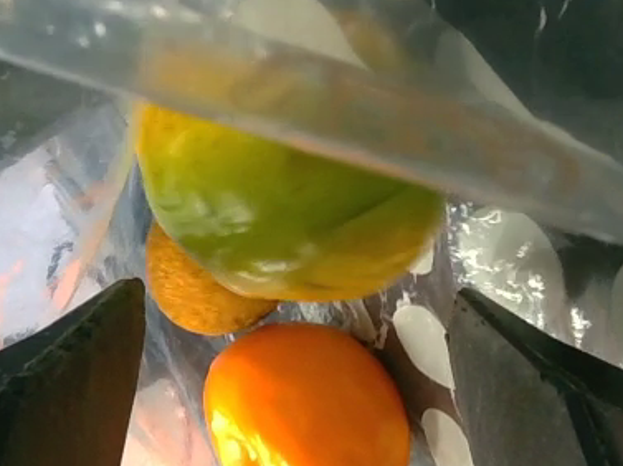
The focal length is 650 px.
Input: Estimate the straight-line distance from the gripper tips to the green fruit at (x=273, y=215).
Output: 32 mm
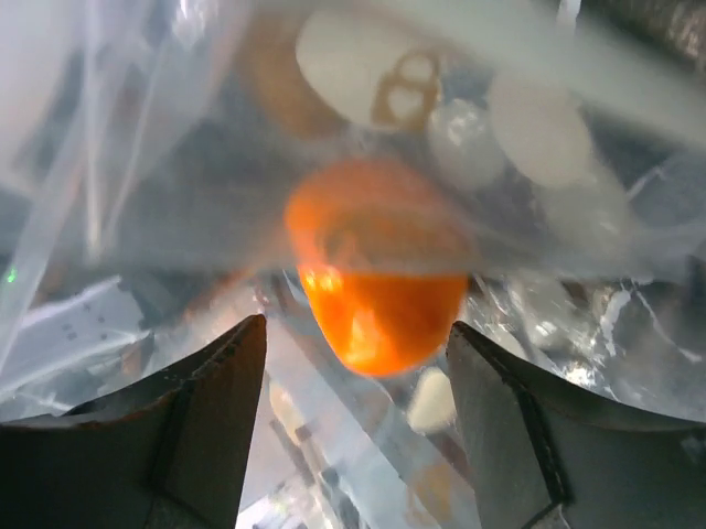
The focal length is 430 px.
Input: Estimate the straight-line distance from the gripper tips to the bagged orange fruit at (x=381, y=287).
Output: 17 mm
